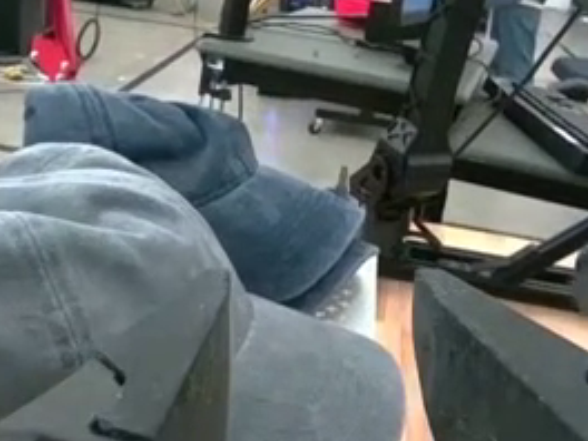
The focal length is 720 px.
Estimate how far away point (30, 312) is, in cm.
21.3
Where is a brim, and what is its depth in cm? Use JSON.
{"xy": [315, 399], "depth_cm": 25.2}
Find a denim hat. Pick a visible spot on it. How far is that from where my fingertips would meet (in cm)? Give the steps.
Where the fingertips would meet: at (327, 298), depth ≈ 11.0 cm
Denim hat: at (286, 223), depth ≈ 38.1 cm
Forward = object depth - fingertip depth = 38.1 - 11.0 = 27.1 cm
Right of the fingertips ≈ 0.3 cm
Down from the fingertips ≈ 0.8 cm
Total distance = sqrt(forward^2 + right^2 + down^2) = sqrt(27.1^2 + 0.3^2 + 0.8^2) = 27.1 cm
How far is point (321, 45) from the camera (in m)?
1.231
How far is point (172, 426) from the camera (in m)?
0.067
